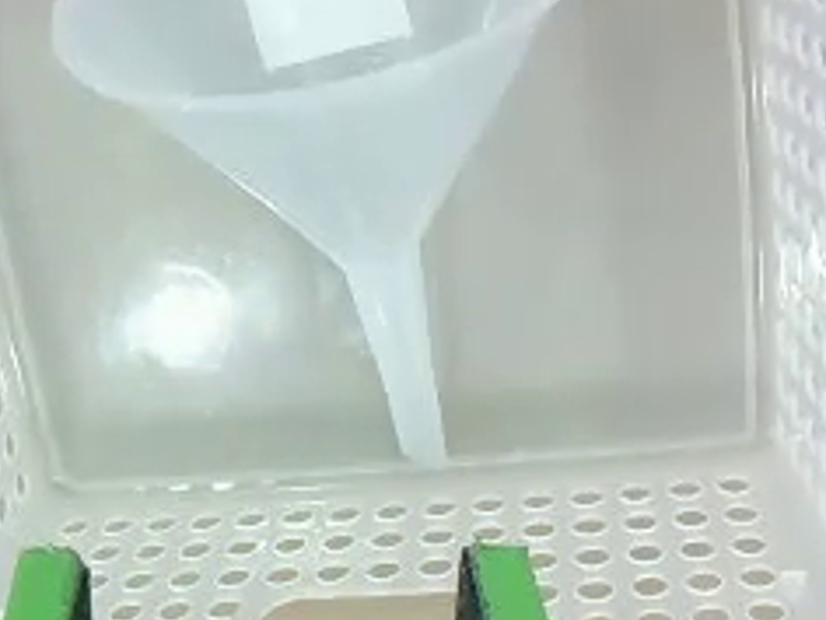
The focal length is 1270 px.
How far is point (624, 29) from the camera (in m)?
0.27
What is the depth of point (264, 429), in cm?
32.2
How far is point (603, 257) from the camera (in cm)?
28.8
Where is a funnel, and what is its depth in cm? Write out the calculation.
Location: (155, 36)
Opposite edges: (52, 47), (463, 166)
Apparent size = sqrt((463 - 52)**2 + (166 - 47)**2) = 428 px
Physical size ~ 10.1 cm
Depth = focal length * physical size / apparent size = 1270 * 10.1 / 428 = 30.0 cm
